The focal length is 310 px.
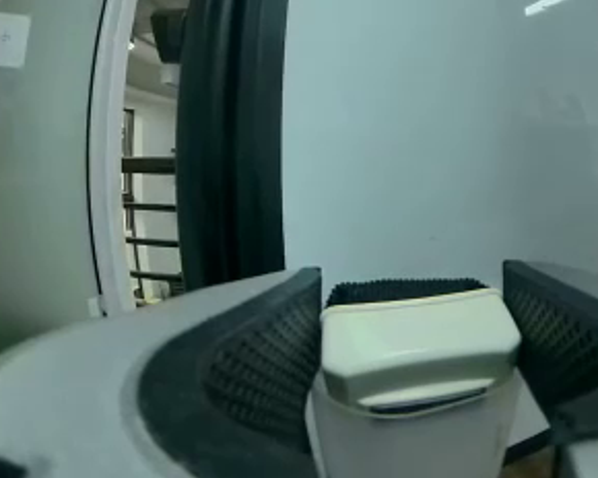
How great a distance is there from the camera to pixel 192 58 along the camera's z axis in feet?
0.35

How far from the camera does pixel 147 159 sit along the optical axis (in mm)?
1525

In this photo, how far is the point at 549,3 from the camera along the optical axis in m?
0.10

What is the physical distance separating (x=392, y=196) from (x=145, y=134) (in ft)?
15.84

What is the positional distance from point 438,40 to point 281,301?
125 mm

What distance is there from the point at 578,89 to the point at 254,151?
17.7 cm

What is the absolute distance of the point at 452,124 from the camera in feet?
0.40

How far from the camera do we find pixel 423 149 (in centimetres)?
12.5

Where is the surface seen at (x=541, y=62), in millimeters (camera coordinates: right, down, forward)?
(124, -85, 110)

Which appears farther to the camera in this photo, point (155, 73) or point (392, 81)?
point (155, 73)

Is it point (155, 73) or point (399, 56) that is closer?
point (399, 56)

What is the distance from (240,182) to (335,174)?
38 mm

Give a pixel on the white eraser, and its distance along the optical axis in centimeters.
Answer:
(413,390), 7.3 centimeters

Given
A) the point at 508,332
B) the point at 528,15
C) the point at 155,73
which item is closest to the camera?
the point at 508,332

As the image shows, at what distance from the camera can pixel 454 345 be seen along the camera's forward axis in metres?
0.07

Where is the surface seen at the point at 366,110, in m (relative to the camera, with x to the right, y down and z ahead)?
(0.026, -0.053, 0.121)

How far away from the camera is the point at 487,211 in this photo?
13.3 centimetres

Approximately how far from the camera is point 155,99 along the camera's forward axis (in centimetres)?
401.3
